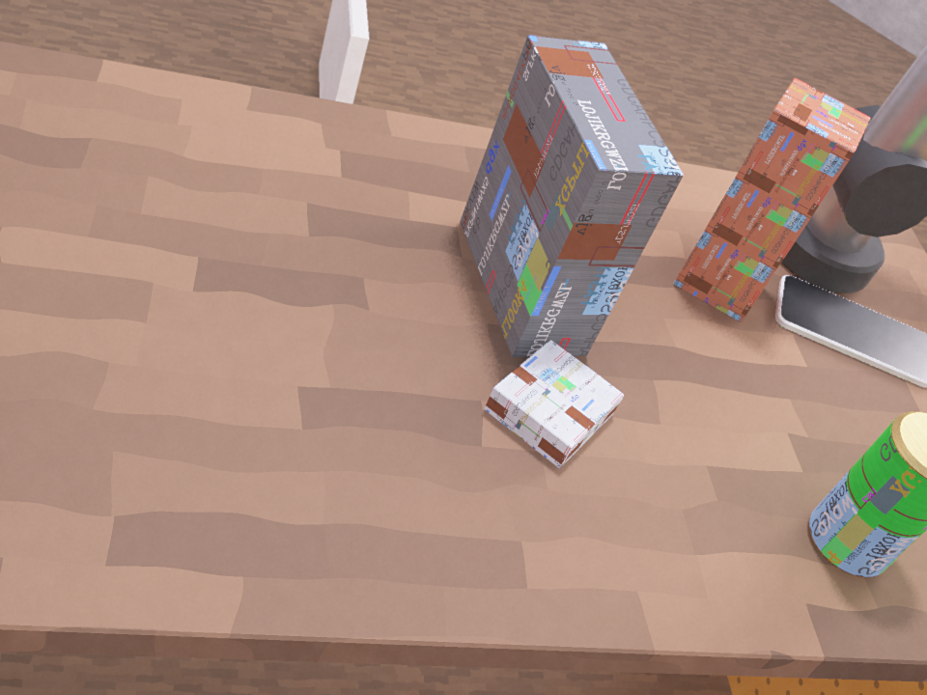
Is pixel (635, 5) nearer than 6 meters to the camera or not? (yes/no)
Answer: yes
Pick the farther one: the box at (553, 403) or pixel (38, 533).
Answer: the box at (553, 403)
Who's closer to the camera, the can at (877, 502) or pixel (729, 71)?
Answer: the can at (877, 502)
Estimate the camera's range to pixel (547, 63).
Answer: ~0.798 meters
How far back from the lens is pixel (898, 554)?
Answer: ~0.775 meters
